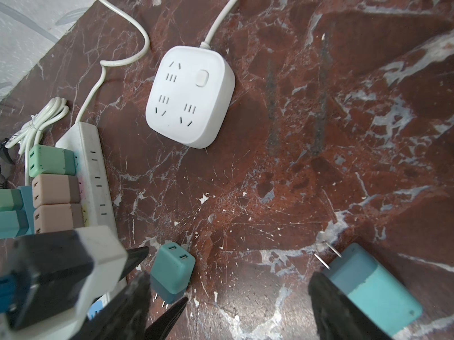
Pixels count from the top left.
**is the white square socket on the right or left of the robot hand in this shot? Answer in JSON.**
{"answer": "left"}

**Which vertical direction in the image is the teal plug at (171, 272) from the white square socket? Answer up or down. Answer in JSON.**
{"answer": "down"}

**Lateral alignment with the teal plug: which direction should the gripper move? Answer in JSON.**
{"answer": "left"}

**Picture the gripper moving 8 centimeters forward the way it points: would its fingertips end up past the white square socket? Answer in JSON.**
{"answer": false}

